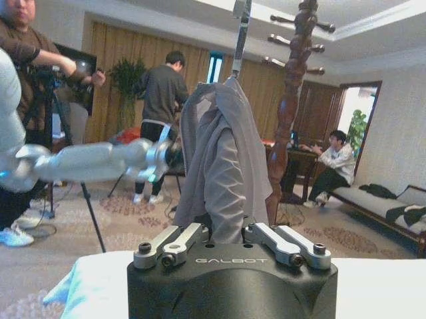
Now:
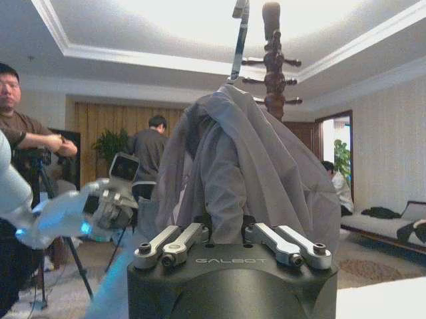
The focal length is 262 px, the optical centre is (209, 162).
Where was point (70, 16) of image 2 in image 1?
out of view
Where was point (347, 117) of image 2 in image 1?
[375, 88]
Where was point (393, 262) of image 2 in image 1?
[374, 237]
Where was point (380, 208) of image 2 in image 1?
[379, 186]
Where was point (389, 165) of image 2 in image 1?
[402, 147]
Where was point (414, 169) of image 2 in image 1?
[425, 156]
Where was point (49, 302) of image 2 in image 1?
[56, 213]
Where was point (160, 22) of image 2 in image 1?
out of view
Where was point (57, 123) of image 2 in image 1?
[74, 41]
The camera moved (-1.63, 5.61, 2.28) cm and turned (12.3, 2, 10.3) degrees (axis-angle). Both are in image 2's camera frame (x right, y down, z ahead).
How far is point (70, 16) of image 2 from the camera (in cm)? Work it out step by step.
Same point in image 1: out of view, so can't triangulate
Estimated depth ≈ 261.7 cm
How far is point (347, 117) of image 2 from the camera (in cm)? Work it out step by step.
Same point in image 1: (375, 88)
Lens distortion: small
Corrected for the turn = (375, 88) rotated by (-12.3, -2, -10.3) degrees = (345, 121)
Parallax in y = 121 - 117 = 4 px, too small to triangulate
Estimated depth ≈ 460.4 cm
